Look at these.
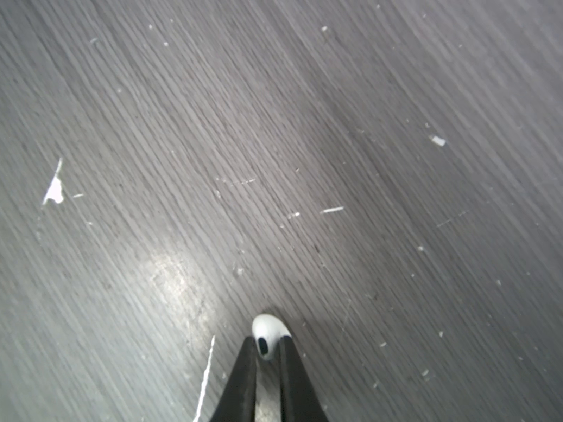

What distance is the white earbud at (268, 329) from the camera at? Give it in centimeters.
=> 10.1
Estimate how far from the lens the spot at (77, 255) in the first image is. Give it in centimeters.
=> 10.2
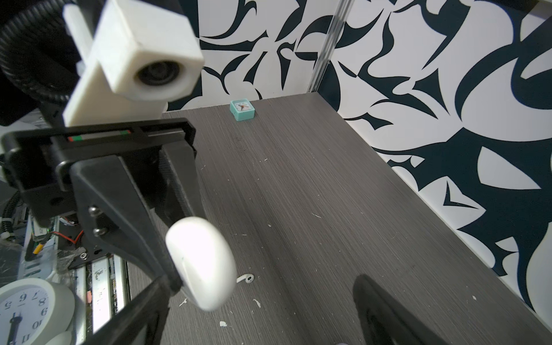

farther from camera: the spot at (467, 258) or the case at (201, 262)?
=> spot at (467, 258)
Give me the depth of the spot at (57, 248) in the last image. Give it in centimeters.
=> 30.6
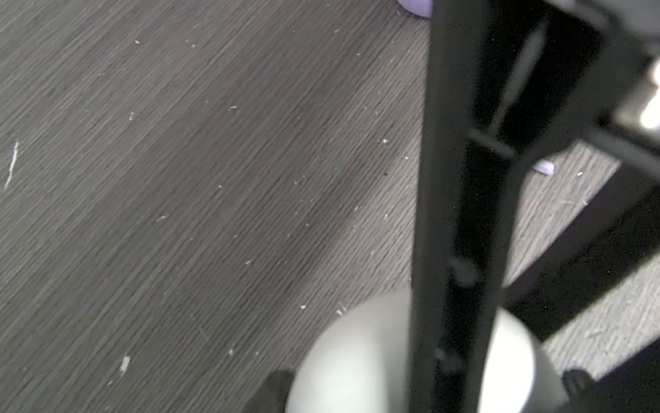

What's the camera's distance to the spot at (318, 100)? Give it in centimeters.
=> 26.1
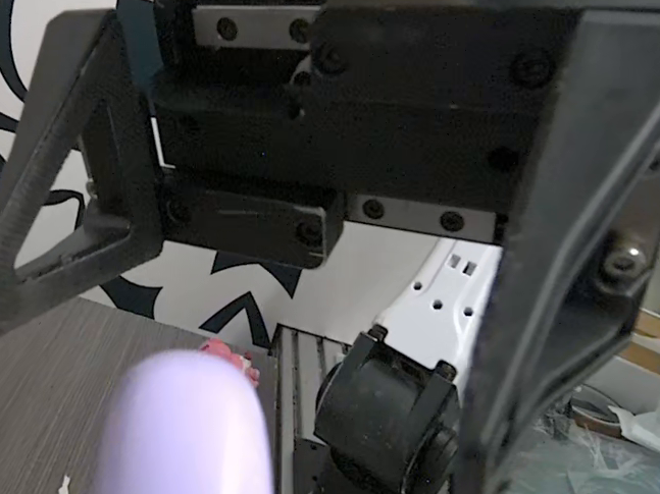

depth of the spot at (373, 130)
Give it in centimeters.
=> 17.0
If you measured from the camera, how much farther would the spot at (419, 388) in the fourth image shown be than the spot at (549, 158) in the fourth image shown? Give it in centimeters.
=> 32.3
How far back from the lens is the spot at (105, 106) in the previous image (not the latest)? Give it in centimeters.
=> 28.3
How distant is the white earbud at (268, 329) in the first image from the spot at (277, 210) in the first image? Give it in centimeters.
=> 4.9
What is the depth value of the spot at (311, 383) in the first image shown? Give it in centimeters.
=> 10.3
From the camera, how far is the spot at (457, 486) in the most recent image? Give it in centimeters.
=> 10.2
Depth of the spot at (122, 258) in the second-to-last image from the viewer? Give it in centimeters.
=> 26.3
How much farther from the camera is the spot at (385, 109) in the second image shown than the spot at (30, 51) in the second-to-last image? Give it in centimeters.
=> 31.5
